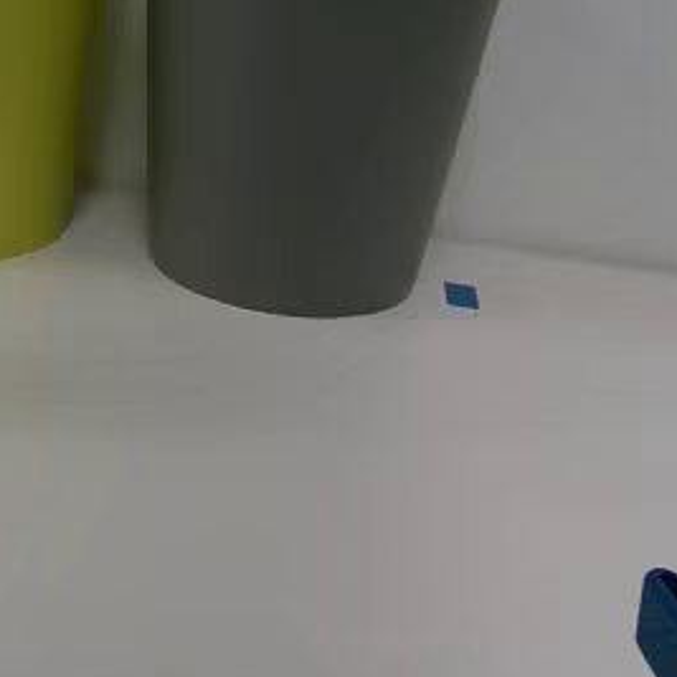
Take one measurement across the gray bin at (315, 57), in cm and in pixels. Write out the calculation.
Actual span: about 16.7 cm
Opposite edges: (149, 54), (468, 99)
Span in the image = sqrt((468 - 149)^2 + (99 - 54)^2) = 322 px
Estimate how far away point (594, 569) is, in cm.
35.5
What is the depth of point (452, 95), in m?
0.509
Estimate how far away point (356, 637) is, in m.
0.305
